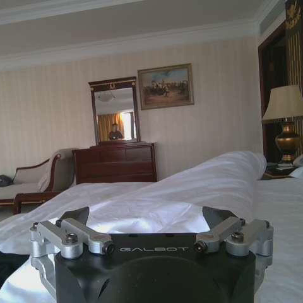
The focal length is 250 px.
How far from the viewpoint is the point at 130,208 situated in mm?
470

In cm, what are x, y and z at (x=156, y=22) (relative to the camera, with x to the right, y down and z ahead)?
(5.9, -172.7, 334.7)

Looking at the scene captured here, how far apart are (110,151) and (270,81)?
237.6cm

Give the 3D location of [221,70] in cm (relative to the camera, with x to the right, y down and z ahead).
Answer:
(101.4, -117.7, 370.0)

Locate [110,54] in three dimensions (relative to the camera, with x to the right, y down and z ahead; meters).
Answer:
(-0.628, -1.485, 3.786)

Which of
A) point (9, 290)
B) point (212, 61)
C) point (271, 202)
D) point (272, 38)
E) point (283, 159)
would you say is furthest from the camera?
point (212, 61)

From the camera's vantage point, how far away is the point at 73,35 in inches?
134.56

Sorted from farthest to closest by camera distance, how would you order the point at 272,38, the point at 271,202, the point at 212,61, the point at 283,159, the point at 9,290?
the point at 212,61 > the point at 272,38 > the point at 283,159 > the point at 271,202 > the point at 9,290

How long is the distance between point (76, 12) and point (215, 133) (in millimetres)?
2447

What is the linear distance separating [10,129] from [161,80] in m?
2.61

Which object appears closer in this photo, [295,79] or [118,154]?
[295,79]

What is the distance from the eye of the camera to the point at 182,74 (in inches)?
146.94

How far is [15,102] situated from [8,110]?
0.18 metres

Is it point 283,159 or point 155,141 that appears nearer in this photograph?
point 283,159

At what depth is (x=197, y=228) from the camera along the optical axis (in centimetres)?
50.5

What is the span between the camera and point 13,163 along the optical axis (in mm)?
4005

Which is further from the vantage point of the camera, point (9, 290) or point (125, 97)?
point (125, 97)

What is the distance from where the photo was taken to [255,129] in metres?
3.72

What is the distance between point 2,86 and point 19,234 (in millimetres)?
3831

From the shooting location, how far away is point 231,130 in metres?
3.75

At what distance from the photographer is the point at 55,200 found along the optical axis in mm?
1519

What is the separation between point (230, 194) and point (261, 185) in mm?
885

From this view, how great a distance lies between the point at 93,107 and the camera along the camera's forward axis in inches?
149.82
